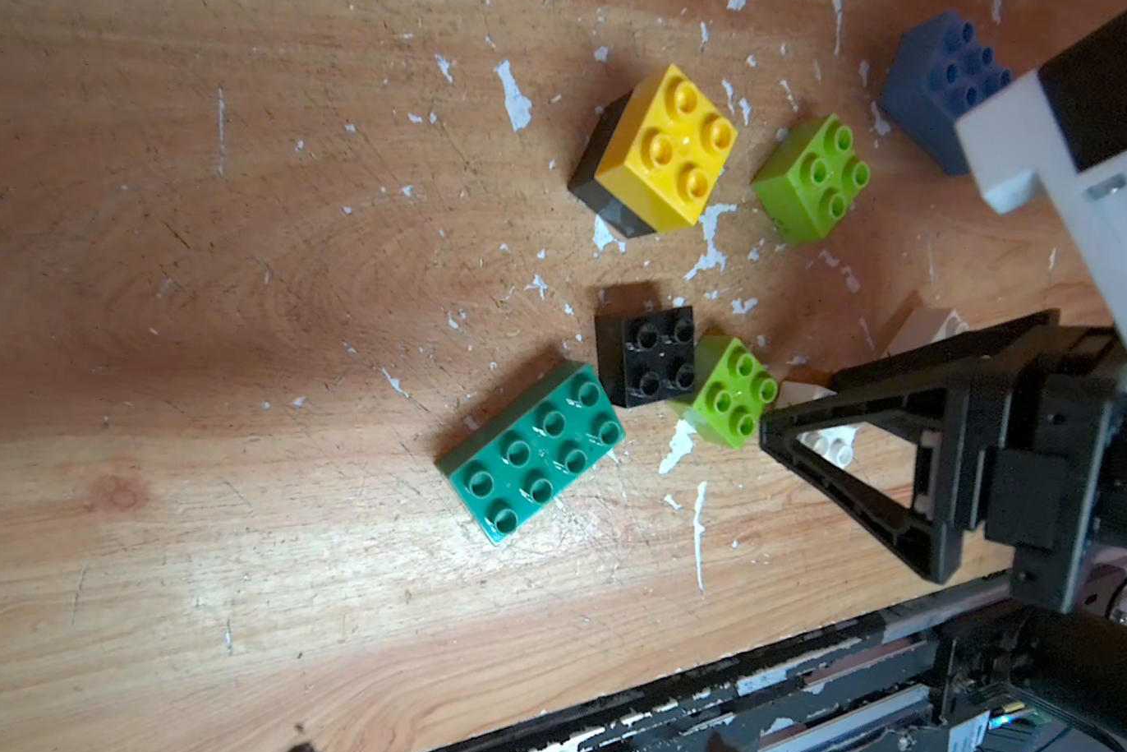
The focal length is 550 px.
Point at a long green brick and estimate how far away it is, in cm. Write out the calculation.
Position in the image: (531, 450)
Edges: (466, 504), (605, 394)
Size in pixels = sqrt((605 - 466)**2 + (504 - 394)**2) = 177 px
Real size ~ 6.2 cm
Distance = focal length * real size / size in pixels = 550 * 6.2 / 177 = 19.3 cm
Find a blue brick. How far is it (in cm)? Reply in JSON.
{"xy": [948, 74], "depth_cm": 23.4}
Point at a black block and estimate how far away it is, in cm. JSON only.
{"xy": [641, 344], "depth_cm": 20.5}
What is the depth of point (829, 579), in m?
0.298
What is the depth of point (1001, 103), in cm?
16.5
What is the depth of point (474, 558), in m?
0.218
